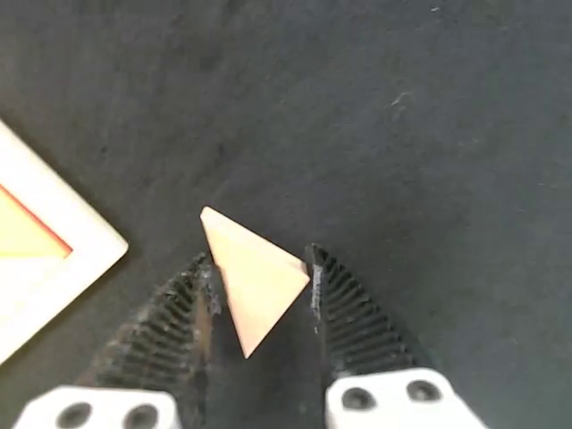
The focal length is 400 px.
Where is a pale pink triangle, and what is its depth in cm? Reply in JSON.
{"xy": [257, 276], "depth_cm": 13.2}
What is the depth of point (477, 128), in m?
0.171
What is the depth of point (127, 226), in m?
0.131
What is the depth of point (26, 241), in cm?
11.7
